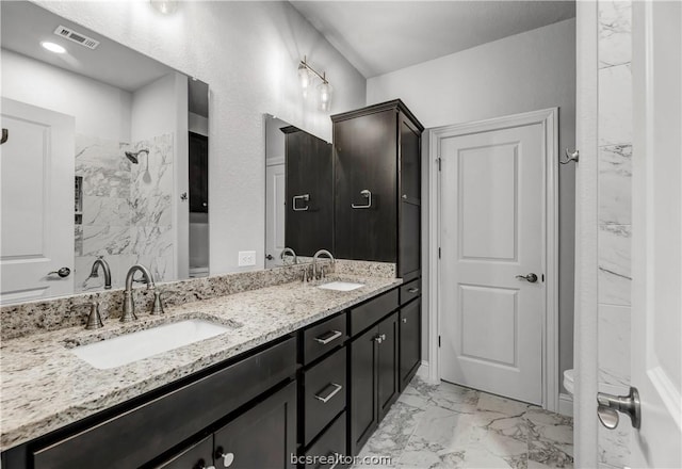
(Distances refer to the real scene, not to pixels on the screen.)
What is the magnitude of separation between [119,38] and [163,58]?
18 centimetres

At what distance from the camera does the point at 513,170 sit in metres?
2.45

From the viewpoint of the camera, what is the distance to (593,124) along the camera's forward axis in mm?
1147

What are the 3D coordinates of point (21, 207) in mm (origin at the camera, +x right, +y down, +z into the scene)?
(-1029, -88, 1021)

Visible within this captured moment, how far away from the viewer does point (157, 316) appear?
1262mm

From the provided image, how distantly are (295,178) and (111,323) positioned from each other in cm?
141

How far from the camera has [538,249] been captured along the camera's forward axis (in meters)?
2.35

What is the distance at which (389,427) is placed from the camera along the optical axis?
207 centimetres

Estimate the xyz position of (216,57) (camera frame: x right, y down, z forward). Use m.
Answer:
(-0.66, -0.94, 1.68)

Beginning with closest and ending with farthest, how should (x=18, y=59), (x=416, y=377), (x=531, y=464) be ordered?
1. (x=18, y=59)
2. (x=531, y=464)
3. (x=416, y=377)

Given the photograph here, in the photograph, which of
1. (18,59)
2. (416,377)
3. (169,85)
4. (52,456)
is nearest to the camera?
(52,456)

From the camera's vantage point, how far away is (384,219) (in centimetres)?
236

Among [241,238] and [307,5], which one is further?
[307,5]

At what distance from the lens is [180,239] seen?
150 cm

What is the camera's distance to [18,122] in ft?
3.35

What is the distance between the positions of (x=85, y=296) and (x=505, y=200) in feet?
8.61

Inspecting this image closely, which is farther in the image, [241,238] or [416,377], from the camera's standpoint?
[416,377]

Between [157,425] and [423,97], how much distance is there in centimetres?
292

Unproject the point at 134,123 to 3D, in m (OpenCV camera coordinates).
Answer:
(-0.86, -0.46, 1.32)

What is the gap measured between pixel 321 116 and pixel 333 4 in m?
0.73

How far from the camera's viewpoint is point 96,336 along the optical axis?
1026 millimetres

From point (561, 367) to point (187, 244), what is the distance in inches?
102

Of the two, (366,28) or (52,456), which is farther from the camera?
(366,28)
